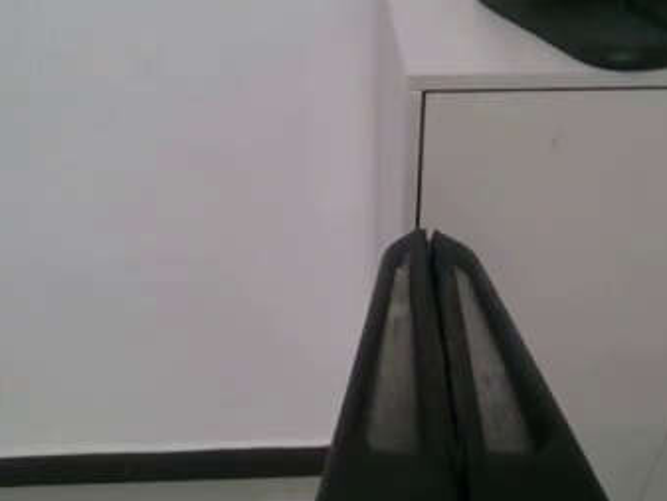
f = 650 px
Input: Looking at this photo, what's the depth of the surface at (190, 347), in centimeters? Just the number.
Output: 75.6
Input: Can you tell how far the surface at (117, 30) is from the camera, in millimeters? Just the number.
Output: 567
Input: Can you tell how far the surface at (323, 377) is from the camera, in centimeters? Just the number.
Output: 78.6
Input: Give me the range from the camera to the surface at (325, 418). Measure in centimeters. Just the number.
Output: 81.2
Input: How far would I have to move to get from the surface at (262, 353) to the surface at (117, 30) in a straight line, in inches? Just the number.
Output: 14.8
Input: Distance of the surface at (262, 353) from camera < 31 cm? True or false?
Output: False
